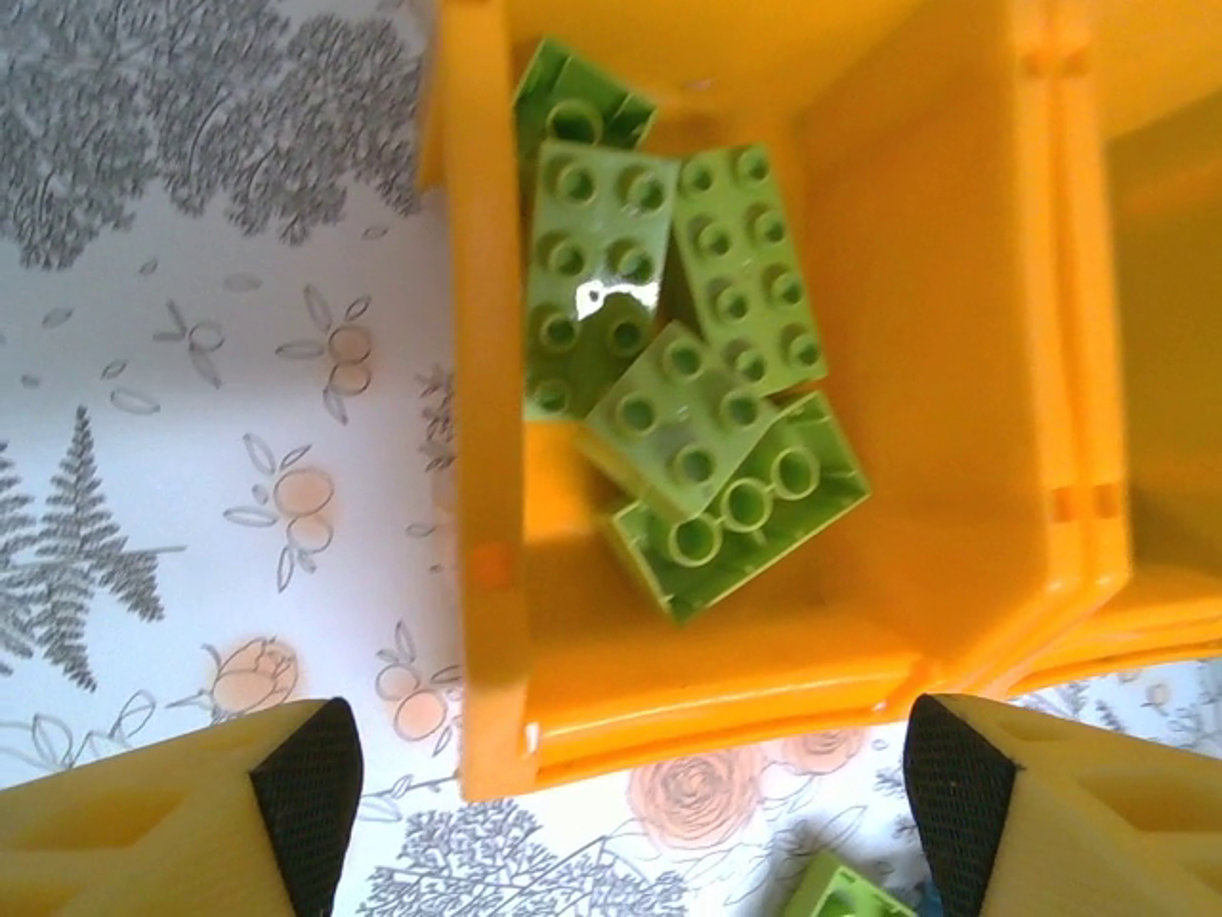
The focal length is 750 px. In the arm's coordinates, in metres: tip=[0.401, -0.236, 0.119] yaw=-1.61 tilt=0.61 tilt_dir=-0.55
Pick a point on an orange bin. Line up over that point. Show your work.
Orange bin: at (934, 384)
Spot straight below the gripper: (501, 622)
Gap right in the image ≈ 0.093 m
Gap up in the image ≈ 0.057 m
Image right, in the arm's axes = (cos(yaw), sin(yaw)) = (cos(-1.61), sin(-1.61)) = (-0.039, -0.999)
Image up, in the arm's axes = (-sin(yaw), cos(yaw)) = (0.999, -0.039)
Move = gap right × image right + gap up × image up = 0.093 × (-0.039, -0.999) + 0.057 × (0.999, -0.039) = (0.053, -0.095) m
Goal = tip + move = (0.401, -0.236) + (0.053, -0.095) = (0.454, -0.331) m
Length of the move = √(0.053² + (-0.095)²) = 0.109 m
Lined up to begin with (within 0.02 m)? 0.109 ≥ 0.02, so no
